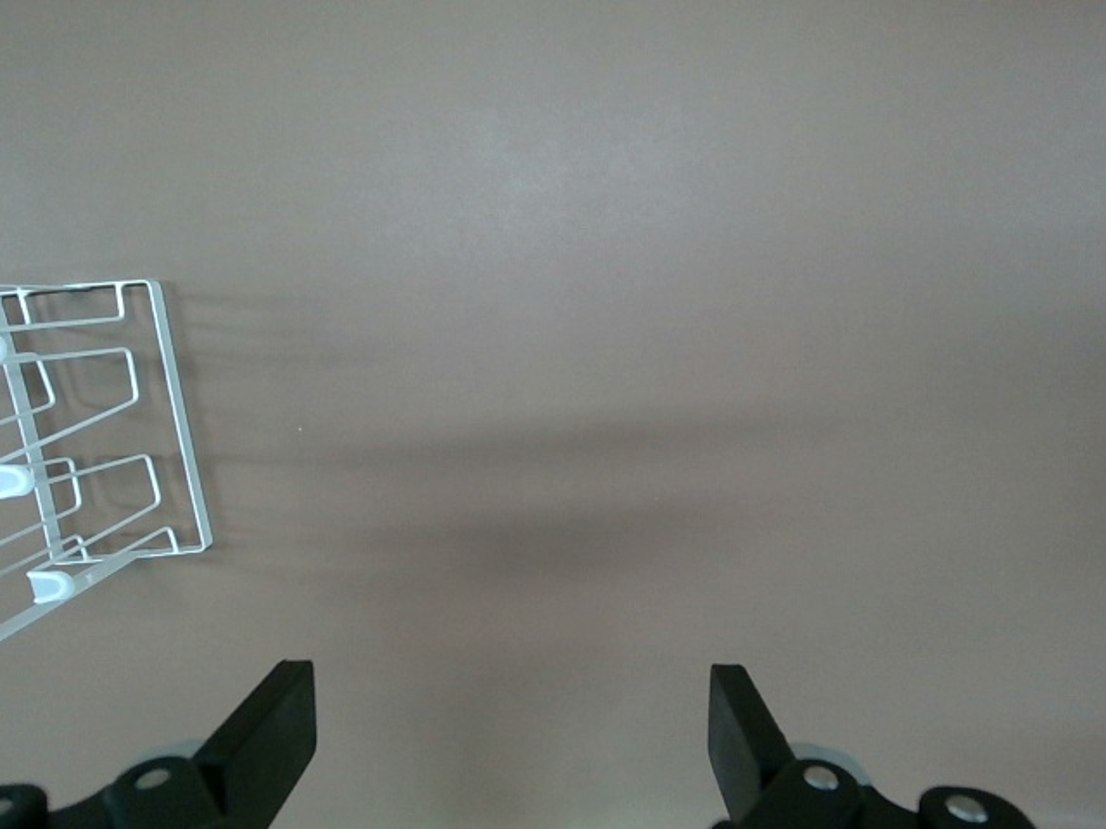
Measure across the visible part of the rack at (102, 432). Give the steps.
True span ≈ 24.1 cm
Opposite edges: (107, 282), (107, 575)
Span in the image = 575 - 282 = 293 px
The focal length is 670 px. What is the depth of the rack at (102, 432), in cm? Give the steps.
Depth = focal length · true span / span in the image = 670 · 24.1 / 293 = 55.1 cm
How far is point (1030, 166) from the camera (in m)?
0.508
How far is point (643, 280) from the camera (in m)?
0.527
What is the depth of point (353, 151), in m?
0.508
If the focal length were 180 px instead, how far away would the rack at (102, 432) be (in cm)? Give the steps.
Depth = focal length · true span / span in the image = 180 · 24.1 / 293 = 14.8 cm
